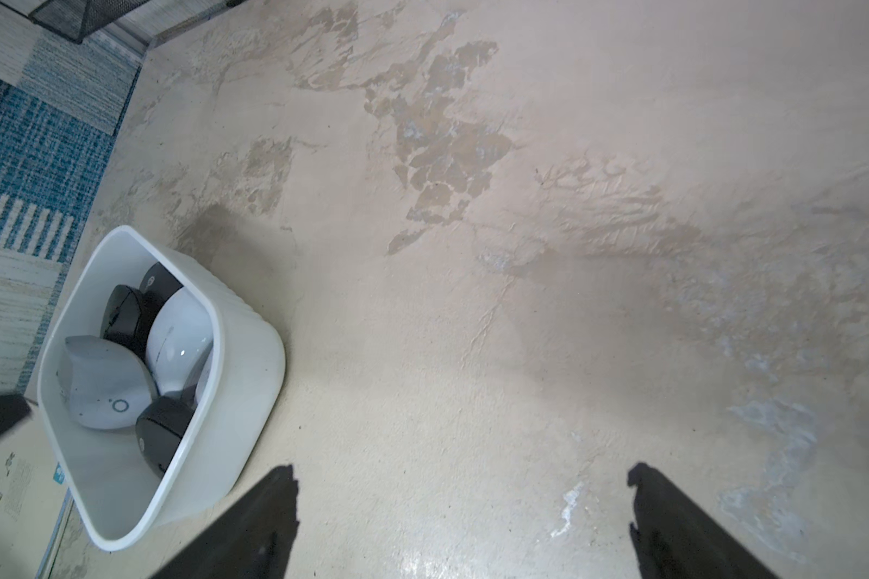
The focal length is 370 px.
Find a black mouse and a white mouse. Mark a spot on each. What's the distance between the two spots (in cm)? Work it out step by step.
Black mouse: pixel (163, 420), depth ≈ 28.4 cm
White mouse: pixel (105, 377), depth ≈ 30.3 cm
Difference in the image plane ≈ 6.9 cm
Depth difference = 30.3 − 28.4 = 1.9 cm
Straight-line distance = √(difference in the image plane² + depth difference²) = √(6.9² + 1.9²) = 7.2 cm
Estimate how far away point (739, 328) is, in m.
0.179
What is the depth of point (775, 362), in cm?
17.0
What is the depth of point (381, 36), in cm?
35.5
